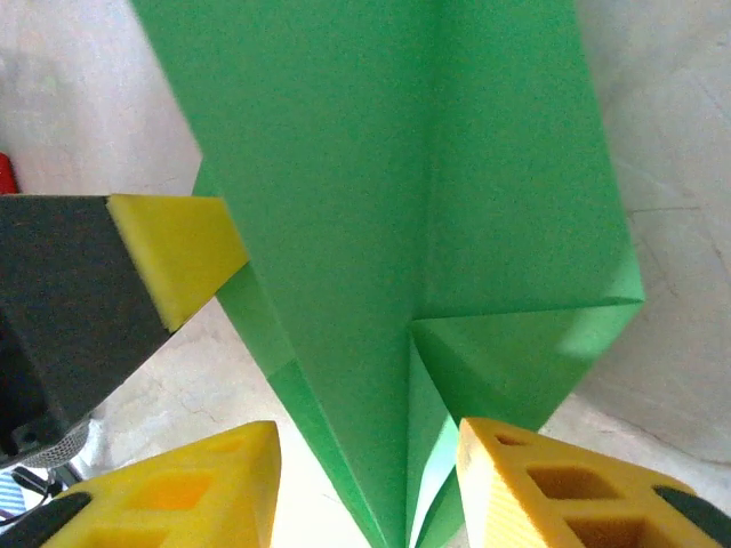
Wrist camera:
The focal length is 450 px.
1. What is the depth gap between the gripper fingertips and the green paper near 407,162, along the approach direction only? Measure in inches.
1.4
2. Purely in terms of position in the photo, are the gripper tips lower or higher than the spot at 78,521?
higher
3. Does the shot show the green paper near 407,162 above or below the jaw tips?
above
